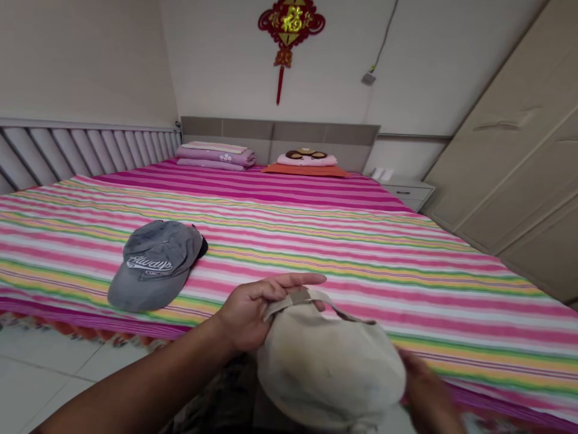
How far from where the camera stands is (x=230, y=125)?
1.88m

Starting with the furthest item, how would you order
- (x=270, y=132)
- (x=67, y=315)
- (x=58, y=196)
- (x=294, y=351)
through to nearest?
(x=270, y=132) → (x=58, y=196) → (x=67, y=315) → (x=294, y=351)

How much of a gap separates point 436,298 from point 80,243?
1027 mm

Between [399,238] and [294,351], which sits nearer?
[294,351]

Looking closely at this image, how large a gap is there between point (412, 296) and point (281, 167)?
4.801ft

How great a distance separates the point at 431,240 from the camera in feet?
2.71

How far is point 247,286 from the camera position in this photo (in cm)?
20.3

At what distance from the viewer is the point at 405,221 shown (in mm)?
969

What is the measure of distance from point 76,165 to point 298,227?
4.793ft

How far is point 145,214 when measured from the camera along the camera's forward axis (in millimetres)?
707

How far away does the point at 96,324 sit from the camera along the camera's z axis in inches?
18.90

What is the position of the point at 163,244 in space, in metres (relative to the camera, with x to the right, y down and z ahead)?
(-0.319, 0.092, 0.430)

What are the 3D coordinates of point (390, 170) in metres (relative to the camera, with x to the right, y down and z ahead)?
(1.030, -0.641, 2.220)

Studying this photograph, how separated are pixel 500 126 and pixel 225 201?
6.964 feet

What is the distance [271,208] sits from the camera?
0.93 metres

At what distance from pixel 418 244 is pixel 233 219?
69.2 cm

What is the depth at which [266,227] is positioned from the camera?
734 millimetres

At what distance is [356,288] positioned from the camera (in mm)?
522

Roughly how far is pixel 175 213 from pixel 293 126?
1.74 metres

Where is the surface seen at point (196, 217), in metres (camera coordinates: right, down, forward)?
(-0.384, 0.004, 0.726)

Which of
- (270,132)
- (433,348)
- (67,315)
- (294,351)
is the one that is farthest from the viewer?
(270,132)

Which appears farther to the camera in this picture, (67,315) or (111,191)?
(111,191)

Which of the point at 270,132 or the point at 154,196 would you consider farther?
the point at 270,132
